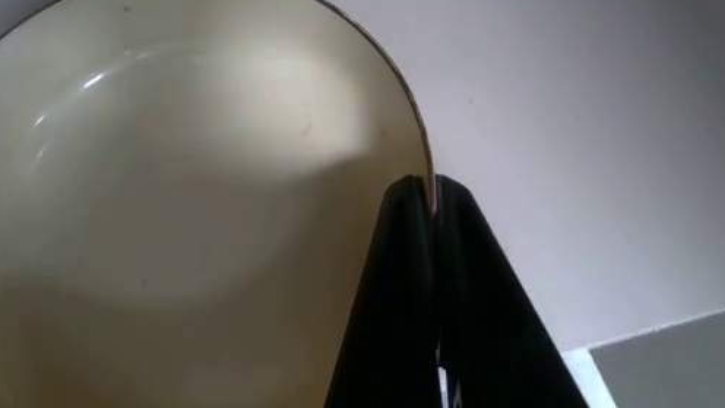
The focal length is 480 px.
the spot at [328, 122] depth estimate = 14 cm
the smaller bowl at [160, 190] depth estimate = 15 cm
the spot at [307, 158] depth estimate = 15 cm
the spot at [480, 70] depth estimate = 13 cm
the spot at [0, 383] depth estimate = 13 cm
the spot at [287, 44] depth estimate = 14 cm
